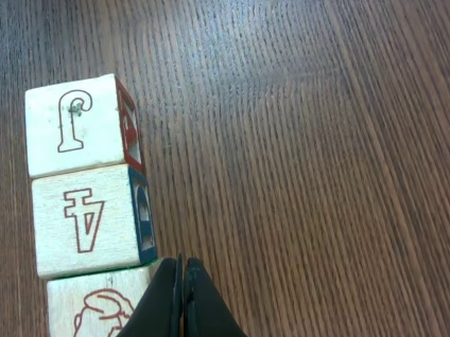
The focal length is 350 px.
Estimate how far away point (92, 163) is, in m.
0.10
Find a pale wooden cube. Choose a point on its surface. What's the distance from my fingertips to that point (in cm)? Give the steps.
Where the fingertips would meet: at (181, 274), depth: about 9.5 cm
Pale wooden cube: at (83, 135), depth: about 10.5 cm
Ahead = object depth - fingertip depth = 10.5 - 9.5 = 1.0 cm
Right of the fingertips: about -3.0 cm
Down from the fingertips: about -3.9 cm
Total distance = sqrt(ahead^2 + right^2 + down^2) = sqrt(1.0^2 + (-3.0)^2 + (-3.9)^2) = 5.0 cm
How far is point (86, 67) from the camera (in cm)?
14.3
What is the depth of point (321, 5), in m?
0.14
